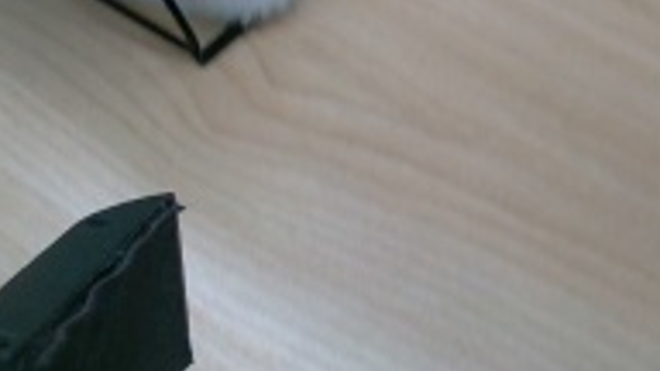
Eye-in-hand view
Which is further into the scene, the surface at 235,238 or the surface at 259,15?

Farther: the surface at 259,15

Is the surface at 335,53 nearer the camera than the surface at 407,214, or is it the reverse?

The surface at 407,214, by the look of it.

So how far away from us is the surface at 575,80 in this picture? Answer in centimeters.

Depth: 24 centimeters.

